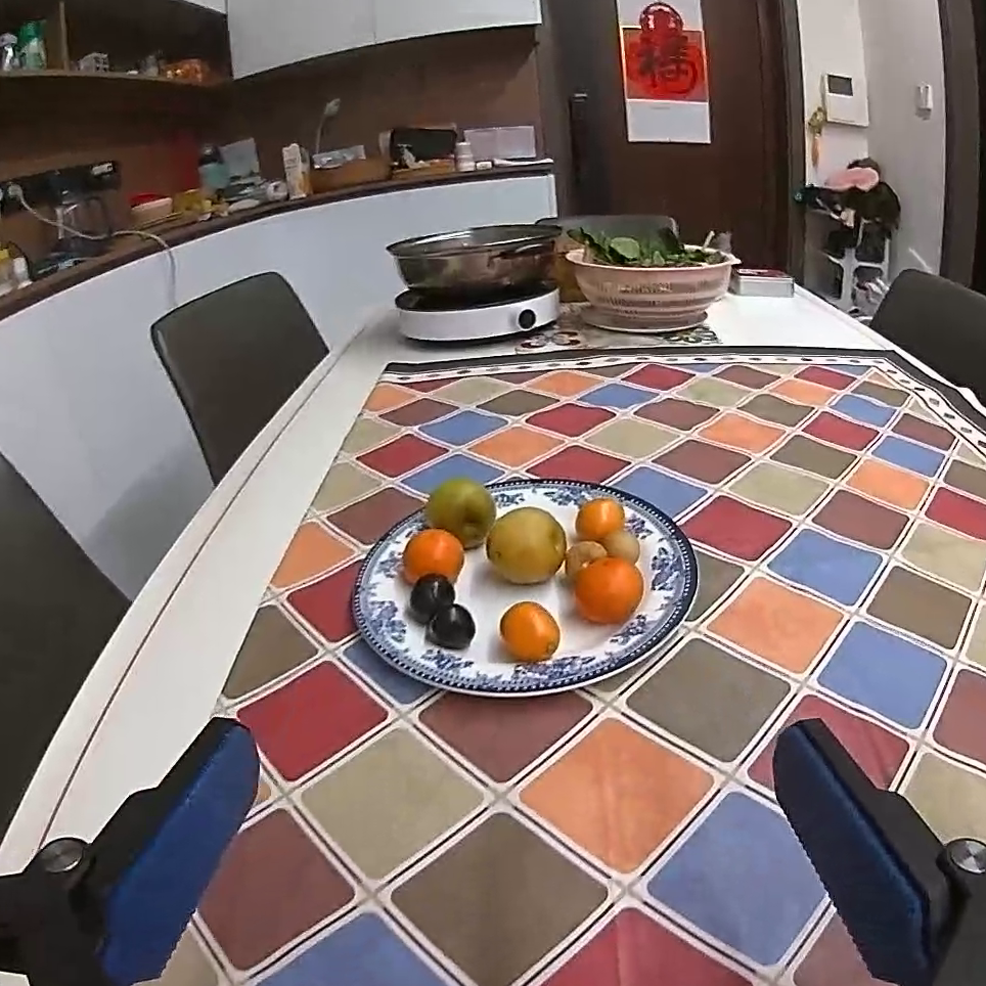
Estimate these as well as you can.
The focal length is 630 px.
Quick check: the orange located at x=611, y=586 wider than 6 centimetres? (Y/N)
N

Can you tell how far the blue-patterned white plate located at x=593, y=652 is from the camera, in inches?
13.1

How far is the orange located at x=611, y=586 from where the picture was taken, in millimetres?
349

